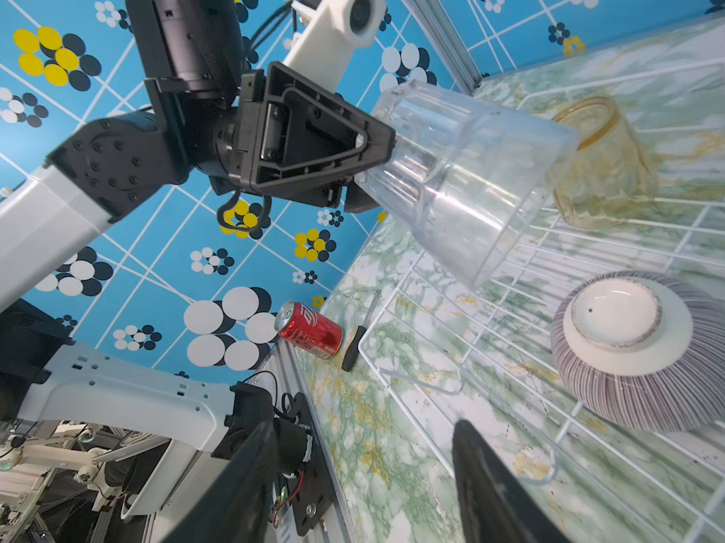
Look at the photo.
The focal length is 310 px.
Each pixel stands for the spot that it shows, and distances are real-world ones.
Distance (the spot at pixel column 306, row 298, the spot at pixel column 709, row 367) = 26.2 inches.
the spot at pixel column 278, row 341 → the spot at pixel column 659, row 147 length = 29.1 inches.
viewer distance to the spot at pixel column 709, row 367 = 7.2 inches.
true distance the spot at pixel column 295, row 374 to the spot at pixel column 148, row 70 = 20.8 inches.
